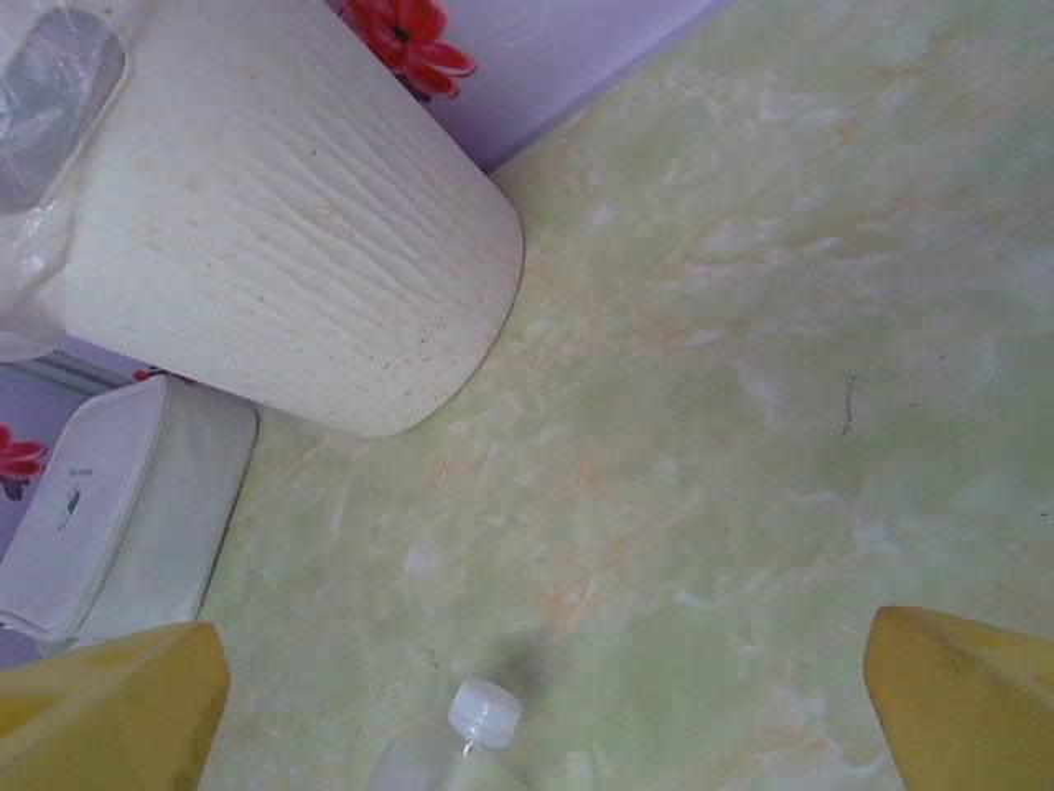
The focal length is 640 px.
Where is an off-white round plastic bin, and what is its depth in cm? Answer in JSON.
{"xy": [290, 243], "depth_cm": 31.6}
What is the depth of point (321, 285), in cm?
33.7
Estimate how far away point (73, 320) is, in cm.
31.0
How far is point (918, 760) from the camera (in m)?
0.082
